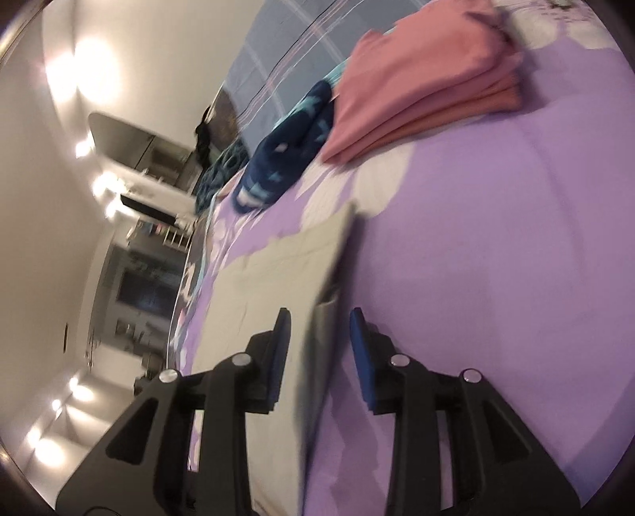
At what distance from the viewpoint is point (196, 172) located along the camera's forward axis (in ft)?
11.130

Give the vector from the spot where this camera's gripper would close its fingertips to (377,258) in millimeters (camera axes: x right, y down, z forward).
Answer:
(33, -33, 8)

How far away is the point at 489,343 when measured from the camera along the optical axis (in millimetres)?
69

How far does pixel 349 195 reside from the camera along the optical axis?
0.608 ft

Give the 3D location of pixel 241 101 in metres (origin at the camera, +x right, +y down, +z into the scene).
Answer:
(-0.350, -0.685, 0.909)

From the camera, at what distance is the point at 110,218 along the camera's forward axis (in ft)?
11.579

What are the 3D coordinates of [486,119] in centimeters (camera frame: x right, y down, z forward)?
(10.2, -8.1, 10.5)

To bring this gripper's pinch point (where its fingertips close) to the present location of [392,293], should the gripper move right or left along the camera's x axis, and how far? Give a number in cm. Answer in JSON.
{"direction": "right", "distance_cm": 3.6}

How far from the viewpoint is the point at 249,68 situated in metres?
0.787

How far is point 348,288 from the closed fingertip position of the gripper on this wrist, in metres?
0.029

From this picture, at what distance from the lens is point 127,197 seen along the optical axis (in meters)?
2.988

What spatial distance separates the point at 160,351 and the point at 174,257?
2.035m

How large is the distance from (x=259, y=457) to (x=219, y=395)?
0.528 ft

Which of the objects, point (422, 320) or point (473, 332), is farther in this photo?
point (422, 320)

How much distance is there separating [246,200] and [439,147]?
0.453 metres

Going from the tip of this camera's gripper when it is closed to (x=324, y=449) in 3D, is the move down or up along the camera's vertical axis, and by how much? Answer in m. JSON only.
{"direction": "down", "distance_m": 0.076}

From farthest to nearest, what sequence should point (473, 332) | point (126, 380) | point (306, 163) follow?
point (126, 380)
point (306, 163)
point (473, 332)

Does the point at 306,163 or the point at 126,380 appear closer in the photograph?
the point at 306,163

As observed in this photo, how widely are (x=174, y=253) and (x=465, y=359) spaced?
5.132m

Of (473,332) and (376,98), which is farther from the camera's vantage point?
(376,98)

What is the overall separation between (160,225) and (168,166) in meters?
1.207

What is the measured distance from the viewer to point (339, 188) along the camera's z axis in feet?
0.665

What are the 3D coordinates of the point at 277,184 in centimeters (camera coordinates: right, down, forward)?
(-6.6, -10.8, 37.4)

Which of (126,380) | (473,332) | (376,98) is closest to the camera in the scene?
(473,332)

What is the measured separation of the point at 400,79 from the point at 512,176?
12.8 cm

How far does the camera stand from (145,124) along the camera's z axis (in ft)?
4.859

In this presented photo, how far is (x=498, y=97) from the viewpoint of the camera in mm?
95
